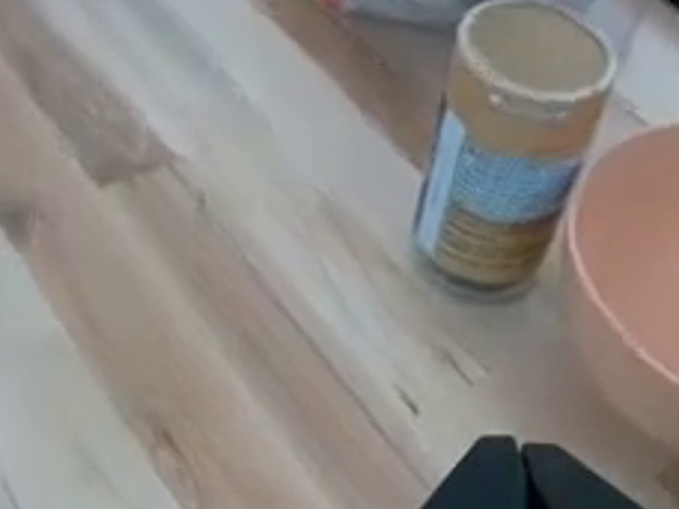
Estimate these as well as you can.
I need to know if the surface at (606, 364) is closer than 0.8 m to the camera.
Yes
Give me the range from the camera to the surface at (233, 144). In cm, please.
45.8 cm or so.
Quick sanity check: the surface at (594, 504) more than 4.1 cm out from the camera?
Yes
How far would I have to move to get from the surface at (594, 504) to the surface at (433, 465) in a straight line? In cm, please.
That's roughly 27.6 cm.
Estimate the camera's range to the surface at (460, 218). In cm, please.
Around 37.4 cm.
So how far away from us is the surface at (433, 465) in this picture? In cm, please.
Somewhere near 35.3 cm.
